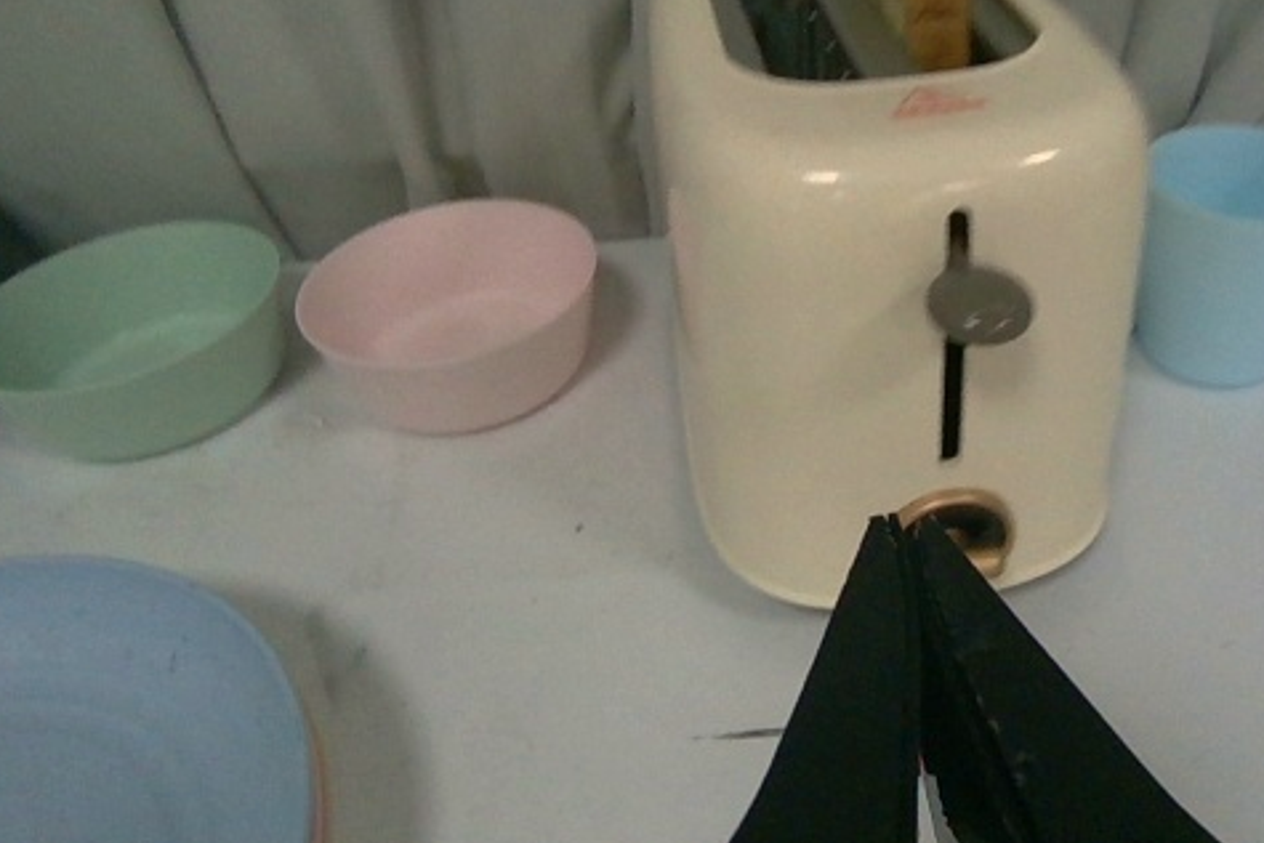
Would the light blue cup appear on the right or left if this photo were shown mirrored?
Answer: left
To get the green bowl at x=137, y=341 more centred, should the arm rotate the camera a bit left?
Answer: yes
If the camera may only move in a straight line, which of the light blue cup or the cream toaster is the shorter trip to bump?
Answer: the cream toaster
